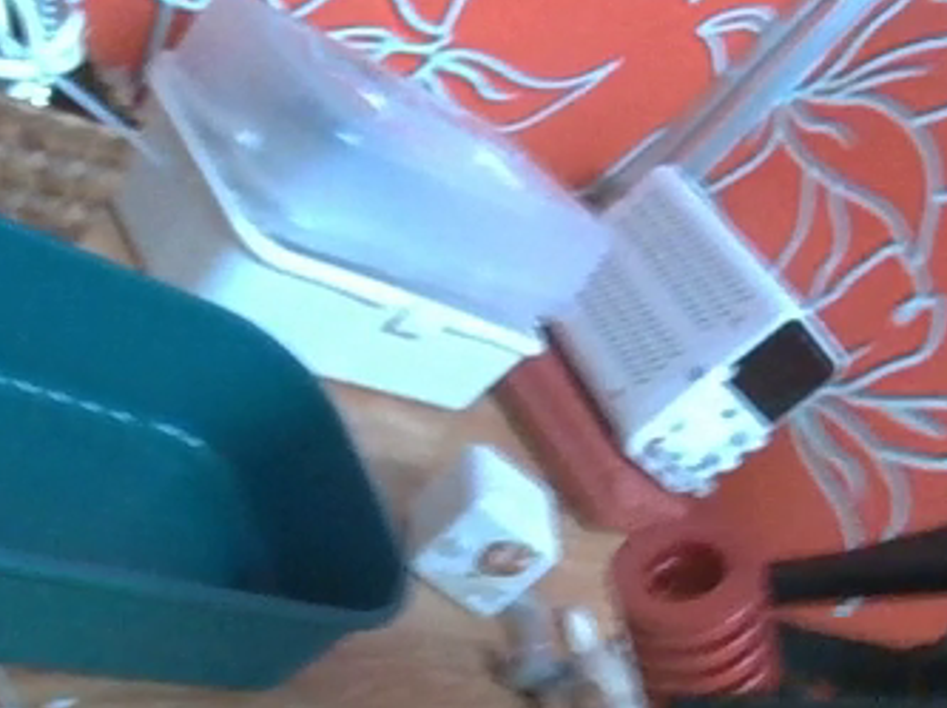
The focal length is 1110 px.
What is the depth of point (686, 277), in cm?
76.7
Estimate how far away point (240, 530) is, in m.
0.480
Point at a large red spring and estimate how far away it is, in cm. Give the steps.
Location: (686, 587)
Edges: (677, 522), (710, 693)
Apparent span = sqrt((710 - 677)^2 + (693 - 522)^2) = 174 px
Real span: about 3.4 cm
Depth = focal length * real span / apparent span = 1110 * 3.4 / 174 = 21.7 cm
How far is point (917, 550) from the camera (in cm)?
22.5
